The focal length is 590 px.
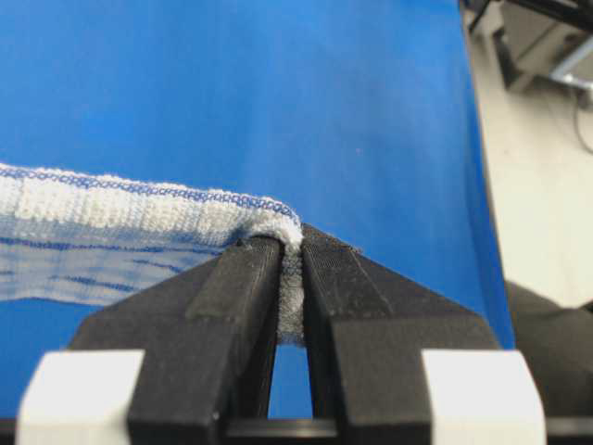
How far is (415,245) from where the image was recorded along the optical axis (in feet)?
1.22

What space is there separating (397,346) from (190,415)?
0.093 ft

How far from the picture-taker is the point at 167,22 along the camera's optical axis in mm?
371

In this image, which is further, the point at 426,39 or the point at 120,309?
the point at 426,39

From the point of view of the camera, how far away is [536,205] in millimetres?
1364

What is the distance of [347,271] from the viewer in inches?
4.49

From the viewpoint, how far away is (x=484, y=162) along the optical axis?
16.80 inches

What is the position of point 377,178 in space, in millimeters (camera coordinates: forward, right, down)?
(382, 59, -26)

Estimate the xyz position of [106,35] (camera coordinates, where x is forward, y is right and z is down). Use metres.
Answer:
(0.348, -0.107, -0.109)

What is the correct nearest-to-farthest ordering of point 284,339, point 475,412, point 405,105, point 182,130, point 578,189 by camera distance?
point 475,412 → point 284,339 → point 182,130 → point 405,105 → point 578,189

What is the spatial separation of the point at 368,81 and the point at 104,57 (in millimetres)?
181

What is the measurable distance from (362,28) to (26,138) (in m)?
0.26

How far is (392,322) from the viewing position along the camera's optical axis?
83mm

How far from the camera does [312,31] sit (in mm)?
417

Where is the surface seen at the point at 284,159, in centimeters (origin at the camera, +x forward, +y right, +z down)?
(36.0, -0.1, -3.6)

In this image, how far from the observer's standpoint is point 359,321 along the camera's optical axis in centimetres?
8.3

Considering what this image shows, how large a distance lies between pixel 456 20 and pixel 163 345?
0.47 meters

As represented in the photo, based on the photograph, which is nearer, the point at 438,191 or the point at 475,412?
the point at 475,412

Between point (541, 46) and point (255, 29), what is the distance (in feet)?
3.71

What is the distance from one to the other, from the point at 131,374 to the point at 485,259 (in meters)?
0.35

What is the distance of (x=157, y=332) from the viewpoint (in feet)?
0.27

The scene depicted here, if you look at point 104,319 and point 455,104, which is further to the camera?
point 455,104

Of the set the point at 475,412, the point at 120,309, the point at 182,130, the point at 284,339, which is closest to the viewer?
the point at 475,412
